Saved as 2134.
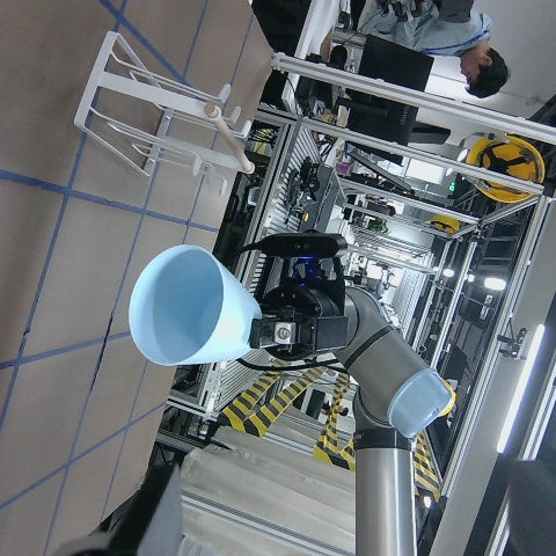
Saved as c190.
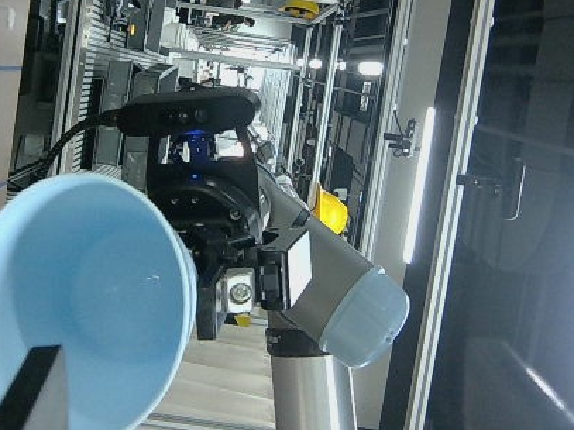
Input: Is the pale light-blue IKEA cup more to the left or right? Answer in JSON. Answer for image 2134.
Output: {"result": "left"}
